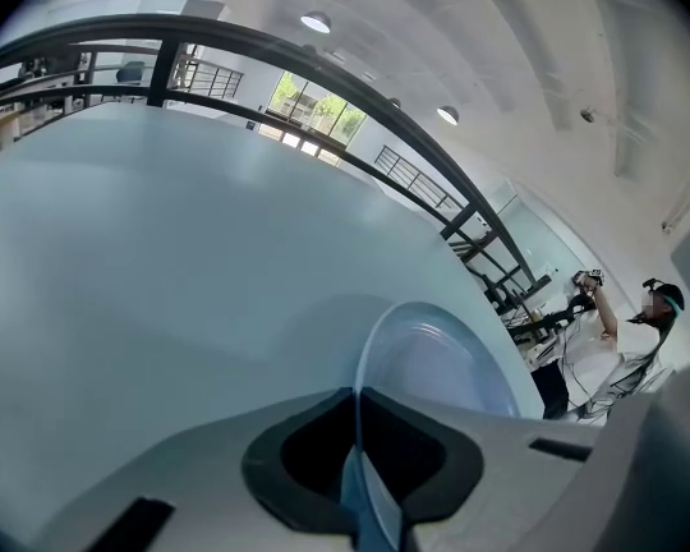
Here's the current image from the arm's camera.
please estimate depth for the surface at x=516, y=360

The camera is 15.3 inches from the surface at x=516, y=360.

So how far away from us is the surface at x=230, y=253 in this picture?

Its depth is about 6.4 inches.

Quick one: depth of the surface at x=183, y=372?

I'd estimate 3.4 inches.

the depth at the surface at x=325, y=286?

Its depth is about 7.8 inches.

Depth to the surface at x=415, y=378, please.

It's 6.0 inches away.

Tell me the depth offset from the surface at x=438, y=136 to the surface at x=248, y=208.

Estimated -161.1 inches.

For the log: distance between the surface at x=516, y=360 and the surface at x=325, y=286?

approx 22.4 inches

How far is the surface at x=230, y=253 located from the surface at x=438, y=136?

I'd say 243.7 inches.

